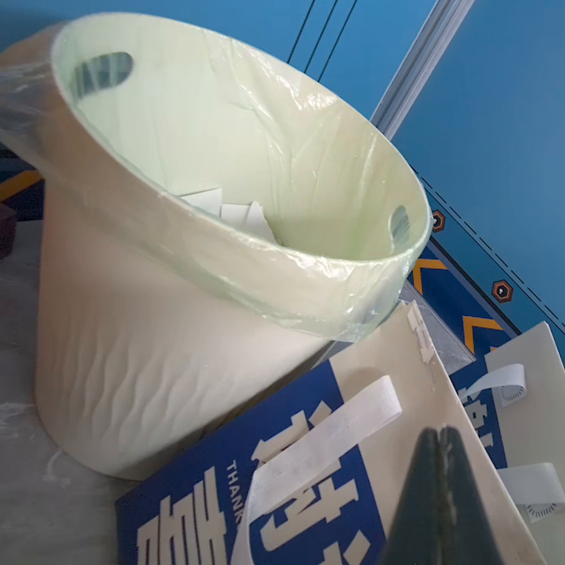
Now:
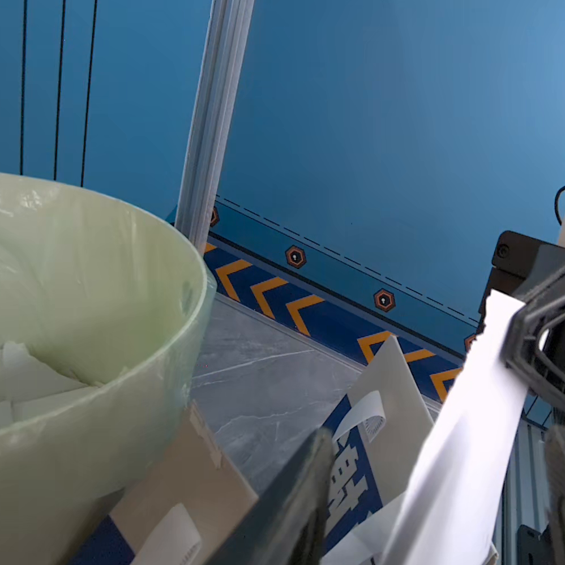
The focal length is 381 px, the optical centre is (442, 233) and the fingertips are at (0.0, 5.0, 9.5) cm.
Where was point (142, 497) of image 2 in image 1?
[357, 358]
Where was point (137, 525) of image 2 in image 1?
[349, 378]
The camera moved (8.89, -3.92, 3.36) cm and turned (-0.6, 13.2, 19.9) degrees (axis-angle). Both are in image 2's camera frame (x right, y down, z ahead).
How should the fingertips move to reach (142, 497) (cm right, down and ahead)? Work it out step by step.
Match in image 1: (357, 358)
Lens distortion: small
Corrected for the turn = (357, 358) rotated by (0.6, -13.2, -19.9) degrees = (313, 400)
Disparity in x = 313 - 142 = 171 px
Pixels from centre = 313 - 442 = -129 px
Depth = (focal length * move right - pixels from centre * move ahead) / disparity = (381 * 8.89 - (-129) * 3.36) / 171 = (3387.09 - (-433.44)) / 171 = 3820.53 / 171 = 22.3 cm
Right of the camera ≈ -17.5 cm
Down from the camera ≈ 14.6 cm
Offset = (right, down, depth) - fingertips = (-17.5, 14.6, 22.3) - (0.0, 5.0, 9.5) = (-17.5, 9.6, 12.8) cm
Between the fingers? no
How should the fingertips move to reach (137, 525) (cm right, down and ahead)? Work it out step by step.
Match in image 1: (349, 378)
Lens distortion: small
Corrected for the turn = (349, 378) rotated by (0.6, -13.2, -19.9) degrees = (312, 424)
Disparity in x = 312 - 137 = 175 px
Pixels from centre = 312 - 442 = -130 px
Depth = (focal length * move right - pixels from centre * move ahead) / disparity = (381 * 8.89 - (-130) * 3.36) / 175 = (3387.09 - (-436.8)) / 175 = 3823.89 / 175 = 21.9 cm
Right of the camera ≈ -17.5 cm
Down from the camera ≈ 15.8 cm
Offset = (right, down, depth) - fingertips = (-17.5, 15.8, 21.9) - (0.0, 5.0, 9.5) = (-17.5, 10.8, 12.4) cm
Between the fingers? no
